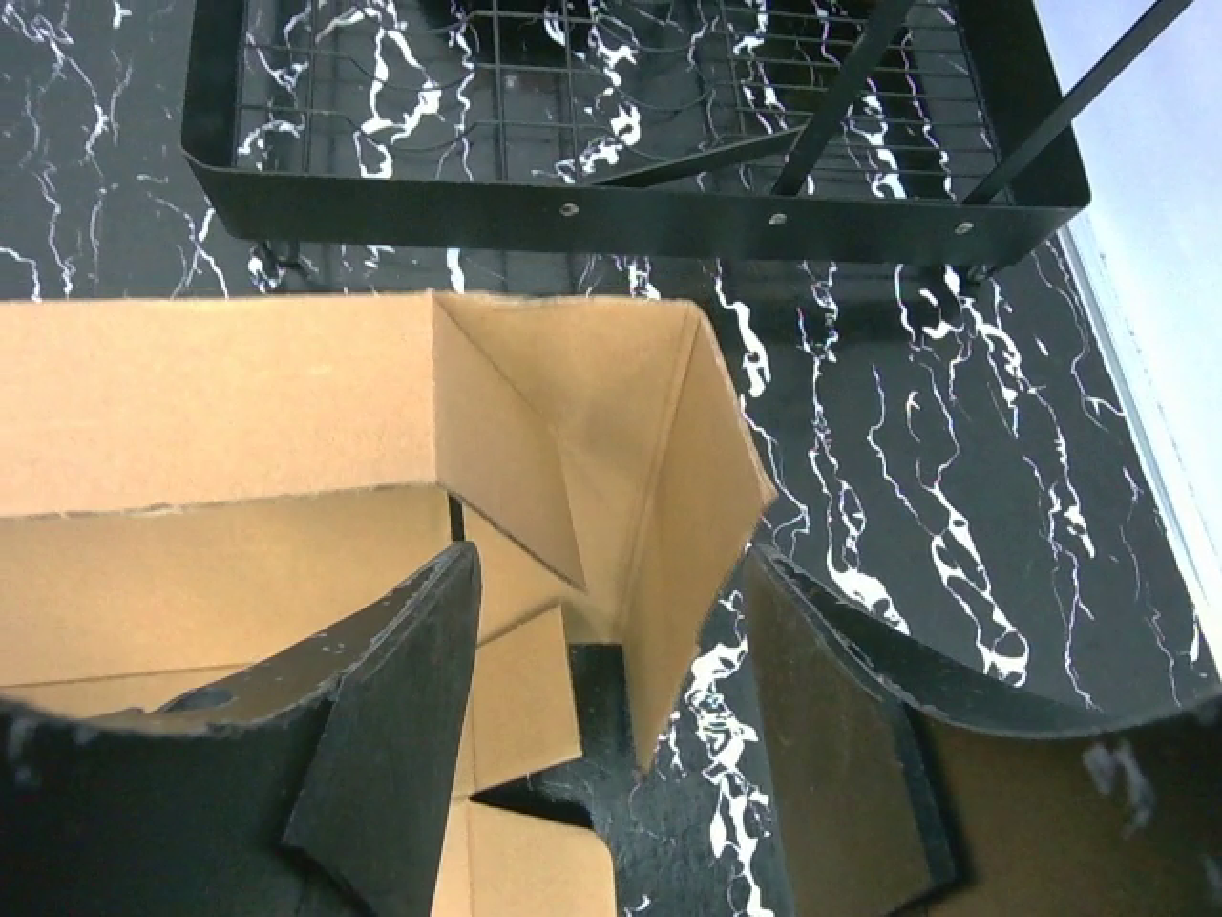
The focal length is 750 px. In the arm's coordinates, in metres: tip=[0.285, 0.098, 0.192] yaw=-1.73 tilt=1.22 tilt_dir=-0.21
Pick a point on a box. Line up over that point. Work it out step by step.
Box: at (235, 469)
Going straight down, the gripper lands at: (566, 644)
Error right in the picture ≈ -0.075 m
Error up in the picture ≈ 0.018 m
Picture right, in the arm's axes = (cos(yaw), sin(yaw)) = (cos(-1.73), sin(-1.73)) = (-0.159, -0.987)
Picture up, in the arm's axes = (-sin(yaw), cos(yaw)) = (0.987, -0.159)
Move = error right × picture right + error up × picture up = -0.075 × (-0.159, -0.987) + 0.018 × (0.987, -0.159) = (0.030, 0.071) m
New position = tip + move = (0.285, 0.098) + (0.030, 0.071) = (0.315, 0.169) m
Distance to move = √(0.030² + 0.071²) = 0.077 m
Lined up to begin with (within 0.02 m)? 0.077 ≥ 0.02, so no
